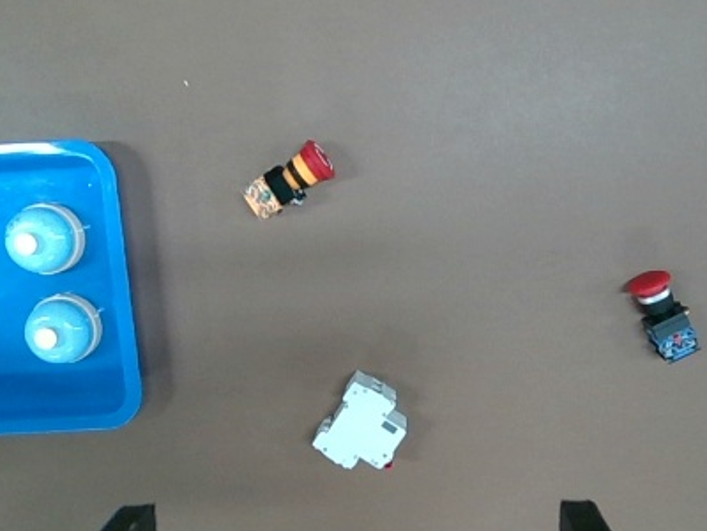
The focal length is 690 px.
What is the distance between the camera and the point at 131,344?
2.069 ft

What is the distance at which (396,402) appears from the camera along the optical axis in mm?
652

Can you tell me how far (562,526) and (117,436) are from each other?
615 millimetres

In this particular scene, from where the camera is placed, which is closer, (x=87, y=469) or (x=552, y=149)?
(x=552, y=149)

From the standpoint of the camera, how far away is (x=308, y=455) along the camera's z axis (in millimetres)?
668

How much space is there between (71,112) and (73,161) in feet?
0.146

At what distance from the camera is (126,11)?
617mm

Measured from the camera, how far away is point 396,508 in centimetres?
66.9

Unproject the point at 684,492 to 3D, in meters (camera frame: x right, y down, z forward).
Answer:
(0.323, 0.222, 0.640)

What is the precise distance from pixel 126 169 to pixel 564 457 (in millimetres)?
493

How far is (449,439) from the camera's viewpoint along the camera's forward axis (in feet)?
2.144

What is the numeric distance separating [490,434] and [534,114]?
0.992 feet

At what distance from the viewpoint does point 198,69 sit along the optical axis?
619 millimetres

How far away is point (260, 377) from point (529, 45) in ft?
1.285

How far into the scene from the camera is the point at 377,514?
0.672 m

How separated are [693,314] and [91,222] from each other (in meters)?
0.565

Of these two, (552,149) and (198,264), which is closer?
(552,149)

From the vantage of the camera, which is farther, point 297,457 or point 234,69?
point 297,457

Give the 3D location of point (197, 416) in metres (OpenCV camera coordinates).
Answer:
(-0.150, 0.146, 0.671)

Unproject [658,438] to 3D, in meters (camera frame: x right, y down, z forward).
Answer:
(0.293, 0.166, 0.635)

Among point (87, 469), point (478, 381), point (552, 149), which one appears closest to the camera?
point (552, 149)

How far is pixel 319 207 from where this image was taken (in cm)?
62.9

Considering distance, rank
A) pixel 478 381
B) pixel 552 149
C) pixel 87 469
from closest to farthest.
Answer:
1. pixel 552 149
2. pixel 478 381
3. pixel 87 469
